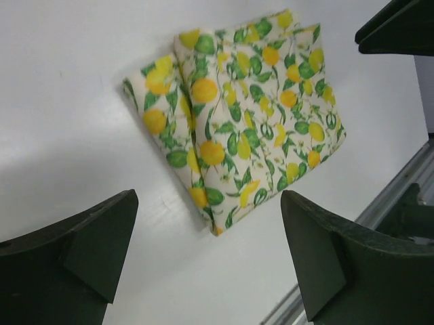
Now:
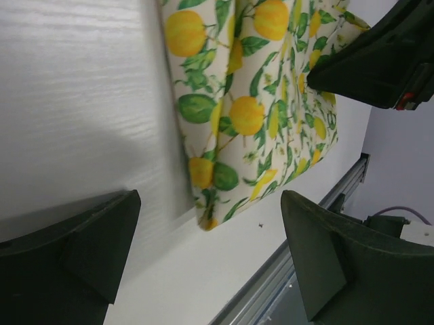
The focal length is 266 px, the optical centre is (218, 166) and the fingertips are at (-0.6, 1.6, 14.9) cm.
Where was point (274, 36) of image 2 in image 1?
[208, 99]
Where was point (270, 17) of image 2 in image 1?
[200, 89]
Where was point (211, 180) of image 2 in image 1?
[206, 200]
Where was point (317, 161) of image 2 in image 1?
[319, 161]
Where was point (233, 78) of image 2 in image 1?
[195, 132]
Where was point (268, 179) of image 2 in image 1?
[252, 188]
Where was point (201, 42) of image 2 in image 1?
[164, 121]
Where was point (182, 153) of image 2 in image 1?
[184, 187]
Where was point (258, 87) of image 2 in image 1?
[210, 134]
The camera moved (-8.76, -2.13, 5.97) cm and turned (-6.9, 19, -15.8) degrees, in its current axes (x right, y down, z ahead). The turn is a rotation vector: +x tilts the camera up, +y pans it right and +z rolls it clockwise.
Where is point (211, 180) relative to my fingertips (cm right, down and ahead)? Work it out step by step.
Same point in image 1: (206, 200)
Lens distortion: small
With the camera's turn undone = (206, 200) rotated by (6.9, -19, 15.8) degrees = (109, 152)
Disparity in x = 109 - 211 = -102 px
Pixels from centre = 109 - 218 = -109 px
Depth = (focal length * move right - pixels from centre * move ahead) / disparity = (266 * (-8.76) - (-109) * 5.97) / (-102) = (-2330.16 - (-650.73)) / (-102) = -1679.43 / (-102) = 16.5 cm
Right of the camera = (x - centre x) * depth / focal length = (211 - 218) * 16.5 / 266 = -0.4 cm
Down from the camera = (y - centre y) * depth / focal length = (180 - 166) * 16.5 / 266 = 0.9 cm
From the fingertips = (right, down, depth) - fingertips = (-0.4, 0.9, 16.5) - (-0.6, 1.6, 14.9) = (0.2, -0.7, 1.6) cm
Would the fingertips close on that exact spot? no
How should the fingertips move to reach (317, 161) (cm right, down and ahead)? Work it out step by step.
Same point in image 1: (319, 161)
Lens distortion: small
With the camera's turn undone = (319, 161) rotated by (6.9, -19, 15.8) degrees = (229, 145)
Disparity in x = 229 - 317 = -88 px
Pixels from centre = 229 - 218 = 11 px
Depth = (focal length * move right - pixels from centre * move ahead) / disparity = (266 * (-8.76) - 11 * 5.97) / (-88) = (-2330.16 - 65.67) / (-88) = -2395.83 / (-88) = 27.2 cm
Right of the camera = (x - centre x) * depth / focal length = (317 - 218) * 27.2 / 266 = 10.1 cm
Down from the camera = (y - centre y) * depth / focal length = (161 - 166) * 27.2 / 266 = -0.5 cm
From the fingertips = (right, down, depth) - fingertips = (10.1, -0.5, 27.2) - (-0.6, 1.6, 14.9) = (10.7, -2.1, 12.3) cm
Would the fingertips close on that exact spot? no
